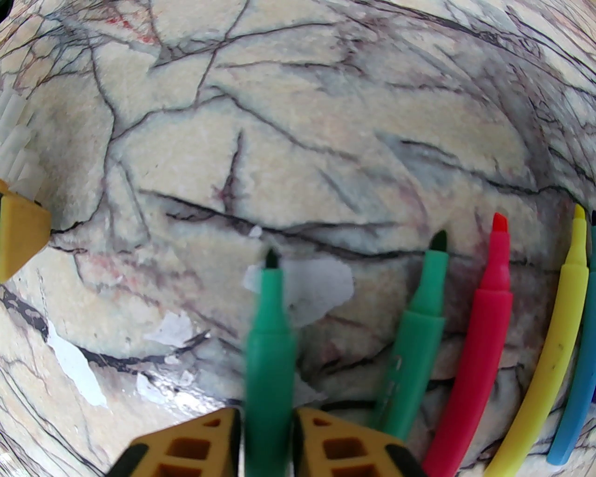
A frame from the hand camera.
The surface at 324,210 lies at a distance from the surface at 410,190 of about 3.1 cm.
The uncapped green marker at 270,326 lies at a distance from the surface at 75,71 of about 18.6 cm.
The surface at 357,78 lies at a distance from the surface at 53,260 of about 16.1 cm.
